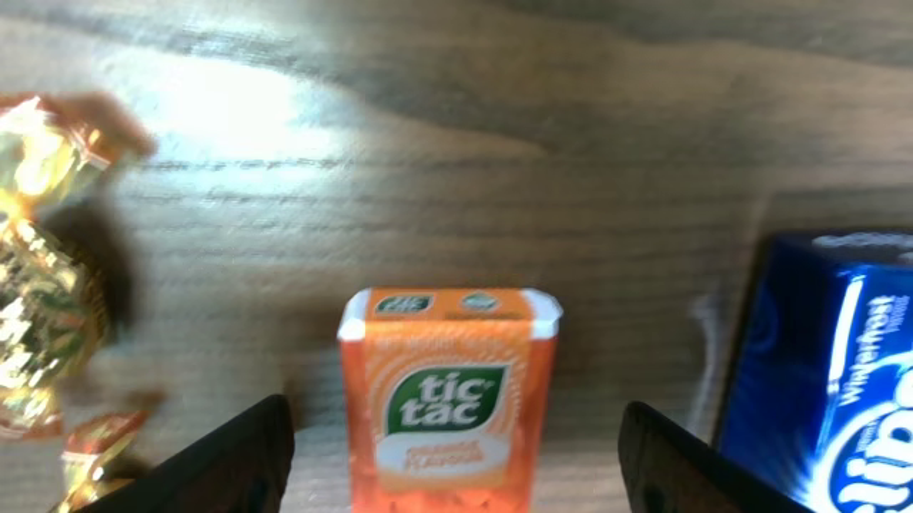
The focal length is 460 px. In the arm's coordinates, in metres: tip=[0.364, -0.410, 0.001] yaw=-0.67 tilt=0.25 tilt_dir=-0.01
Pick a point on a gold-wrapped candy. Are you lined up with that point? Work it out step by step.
Gold-wrapped candy: at (42, 314)
Going straight down, the gripper lands at: (447, 428)
Gap right in the image ≈ -0.070 m
Gap up in the image ≈ 0.032 m
Image right, in the arm's axes = (cos(yaw), sin(yaw)) = (cos(-0.67), sin(-0.67)) = (0.784, -0.621)
Image up, in the arm's axes = (-sin(yaw), cos(yaw)) = (0.621, 0.784)
Move = gap right × image right + gap up × image up = -0.070 × (0.784, -0.621) + 0.032 × (0.621, 0.784) = (-0.035, 0.069) m
Goal = tip + move = (0.364, -0.410) + (-0.035, 0.069) = (0.329, -0.341) m
Length of the move = √((-0.035)² + 0.069²) = 0.077 m
Lined up (within 0.02 m)? 0.077 ≥ 0.02, so no
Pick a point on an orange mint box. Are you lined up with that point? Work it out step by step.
Orange mint box: at (450, 399)
Going straight down, the gripper lands at: (447, 428)
Gap right in the image ≈ -0.001 m
Gap up in the image ≈ 0.014 m
Image right, in the arm's axes = (cos(yaw), sin(yaw)) = (cos(-0.67), sin(-0.67)) = (0.784, -0.621)
Image up, in the arm's axes = (-sin(yaw), cos(yaw)) = (0.621, 0.784)
Move = gap right × image right + gap up × image up = -0.001 × (0.784, -0.621) + 0.014 × (0.621, 0.784) = (0.008, 0.012) m
Goal = tip + move = (0.364, -0.410) + (0.008, 0.012) = (0.372, -0.398) m
Length of the move = √(0.008² + 0.012²) = 0.014 m
Lined up (within 0.02 m)? 0.014 < 0.02, so yes
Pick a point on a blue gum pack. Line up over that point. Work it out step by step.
Blue gum pack: at (836, 372)
Going straight down, the gripper lands at: (447, 428)
Gap right in the image ≈ 0.068 m
Gap up in the image ≈ 0.019 m
Image right, in the arm's axes = (cos(yaw), sin(yaw)) = (cos(-0.67), sin(-0.67)) = (0.784, -0.621)
Image up, in the arm's axes = (-sin(yaw), cos(yaw)) = (0.621, 0.784)
Move = gap right × image right + gap up × image up = 0.068 × (0.784, -0.621) + 0.019 × (0.621, 0.784) = (0.065, -0.027) m
Goal = tip + move = (0.364, -0.410) + (0.065, -0.027) = (0.429, -0.437) m
Length of the move = √(0.065² + (-0.027)²) = 0.070 m
Already lined up (within 0.02 m)? 0.070 ≥ 0.02, so no
